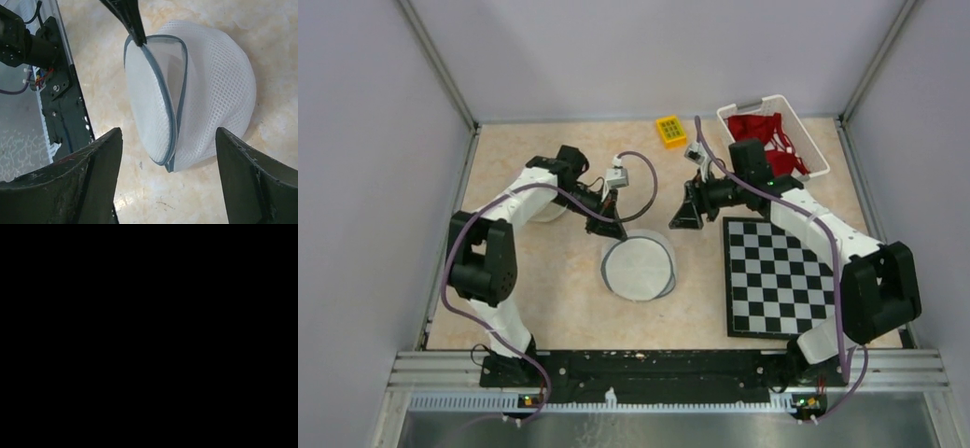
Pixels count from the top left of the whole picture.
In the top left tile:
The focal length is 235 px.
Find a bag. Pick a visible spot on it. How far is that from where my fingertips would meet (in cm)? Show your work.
Where the fingertips would meet: at (168, 132), depth ≈ 14.9 cm
Bag: at (206, 93), depth ≈ 25.6 cm
Forward = object depth − fingertip depth = 25.6 − 14.9 = 10.7 cm
Right of the fingertips ≈ 3.8 cm
Down from the fingertips ≈ -2.8 cm
Distance = √(forward² + right² + down²) = √(10.7² + 3.8² + (-2.8)²) = 11.7 cm
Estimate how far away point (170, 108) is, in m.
0.232
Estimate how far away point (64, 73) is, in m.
0.484
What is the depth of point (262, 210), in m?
0.073
